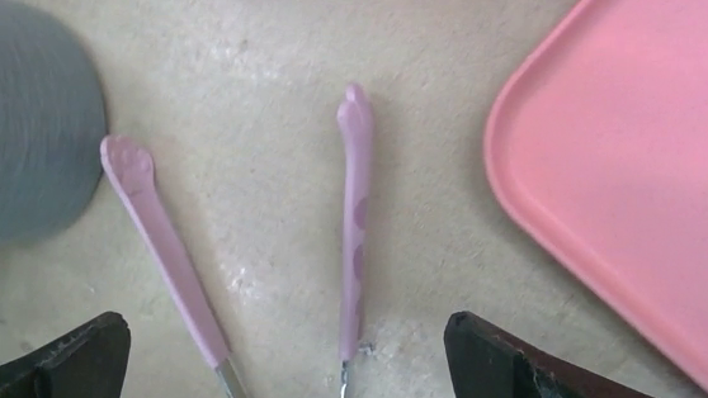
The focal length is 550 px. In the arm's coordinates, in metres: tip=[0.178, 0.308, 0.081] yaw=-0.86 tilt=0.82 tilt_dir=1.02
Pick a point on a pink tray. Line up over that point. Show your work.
Pink tray: at (652, 147)
Spot straight below the gripper: (341, 285)
Gap right in the picture ≈ 0.103 m
Gap up in the picture ≈ 0.050 m
Picture right, in the arm's axes = (cos(yaw), sin(yaw)) = (cos(-0.86), sin(-0.86)) = (0.652, -0.758)
Picture up, in the arm's axes = (-sin(yaw), cos(yaw)) = (0.758, 0.652)
Move = gap right · picture right + gap up · picture up = 0.103 · (0.652, -0.758) + 0.050 · (0.758, 0.652) = (0.105, -0.045) m
Goal = tip + move = (0.178, 0.308) + (0.105, -0.045) = (0.283, 0.263) m
Distance to move = √(0.105² + (-0.045)²) = 0.114 m
Lined up before the move (within 0.02 m)? 0.114 ≥ 0.02, so no
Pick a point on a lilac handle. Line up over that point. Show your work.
Lilac handle: at (126, 157)
Spot straight below the gripper: (341, 285)
Gap right in the picture ≈ -0.087 m
Gap up in the picture ≈ 0.050 m
Picture right, in the arm's axes = (cos(yaw), sin(yaw)) = (cos(-0.86), sin(-0.86)) = (0.652, -0.758)
Picture up, in the arm's axes = (-sin(yaw), cos(yaw)) = (0.758, 0.652)
Move = gap right · picture right + gap up · picture up = -0.087 · (0.652, -0.758) + 0.050 · (0.758, 0.652) = (-0.019, 0.099) m
Goal = tip + move = (0.178, 0.308) + (-0.019, 0.099) = (0.159, 0.407) m
Distance to move = √((-0.019)² + 0.099²) = 0.101 m
Lined up before the move (within 0.02 m)? 0.101 ≥ 0.02, so no
